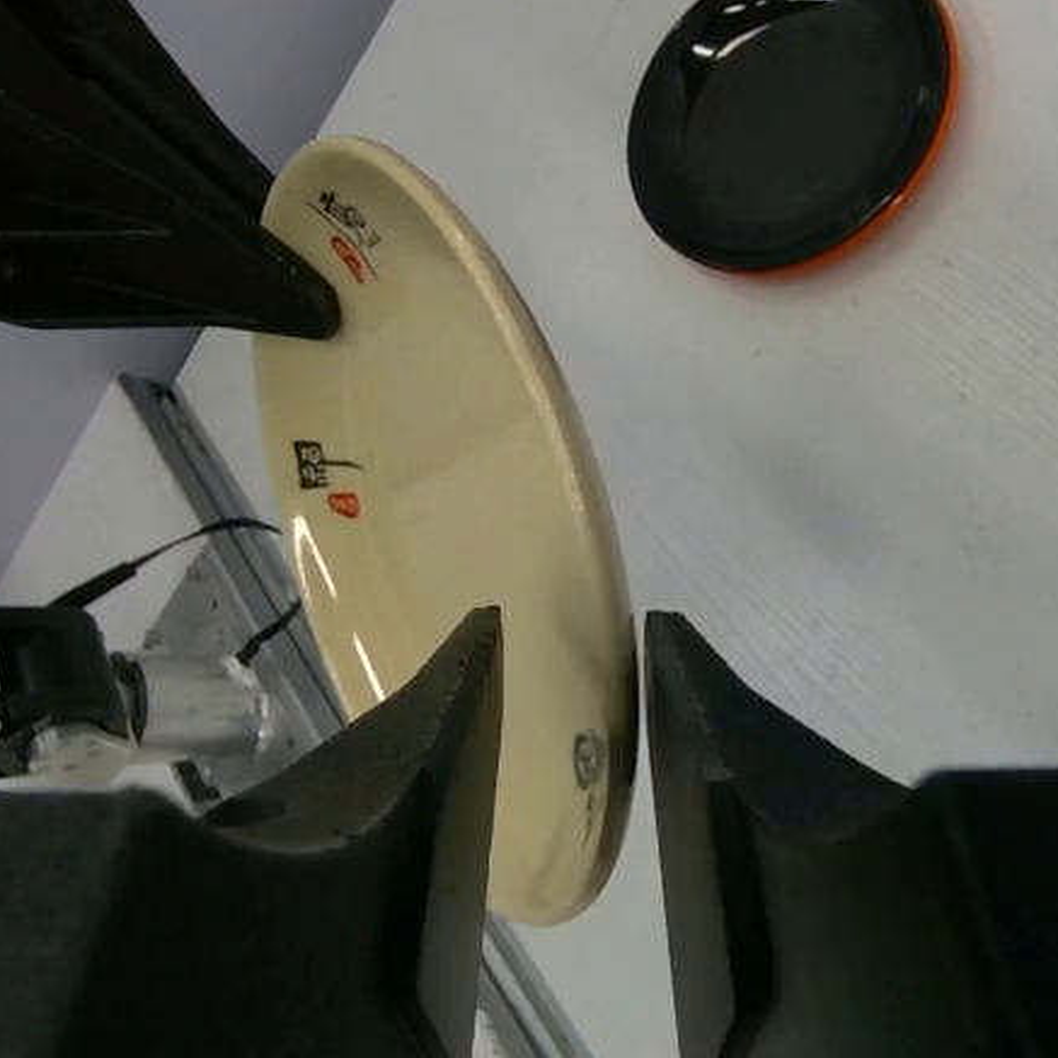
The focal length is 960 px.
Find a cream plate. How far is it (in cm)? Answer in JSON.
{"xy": [439, 490], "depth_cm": 21.2}
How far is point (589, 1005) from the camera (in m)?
0.433
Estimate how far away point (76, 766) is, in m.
0.487
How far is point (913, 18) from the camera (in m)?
0.389
